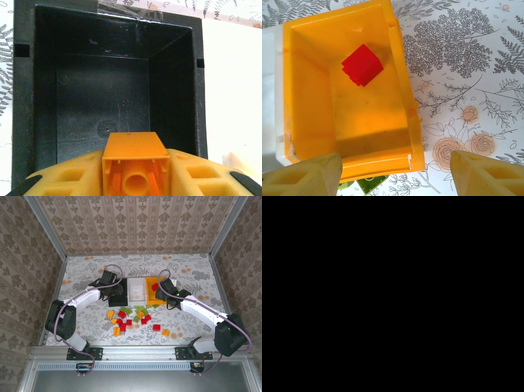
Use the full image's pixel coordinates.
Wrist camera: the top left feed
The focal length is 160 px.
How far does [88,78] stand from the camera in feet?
0.54

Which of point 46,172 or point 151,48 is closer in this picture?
point 46,172

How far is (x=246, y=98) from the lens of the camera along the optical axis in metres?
0.20

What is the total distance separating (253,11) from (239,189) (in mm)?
304

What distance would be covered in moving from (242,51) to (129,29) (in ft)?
0.41

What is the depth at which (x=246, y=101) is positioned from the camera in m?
0.20

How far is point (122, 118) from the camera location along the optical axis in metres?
0.17

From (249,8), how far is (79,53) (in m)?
0.27

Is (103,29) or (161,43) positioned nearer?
(103,29)

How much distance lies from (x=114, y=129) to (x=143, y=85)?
5.8 cm

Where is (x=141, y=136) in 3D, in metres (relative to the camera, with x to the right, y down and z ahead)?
(0.006, 0.024, 0.100)

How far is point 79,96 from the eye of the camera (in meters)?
0.16

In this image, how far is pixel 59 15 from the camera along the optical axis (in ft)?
0.30

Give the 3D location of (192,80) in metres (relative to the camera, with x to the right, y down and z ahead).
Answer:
(0.044, -0.013, 0.116)

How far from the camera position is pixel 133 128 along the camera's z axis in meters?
0.18

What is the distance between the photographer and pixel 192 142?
0.382ft

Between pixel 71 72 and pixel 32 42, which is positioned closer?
pixel 32 42
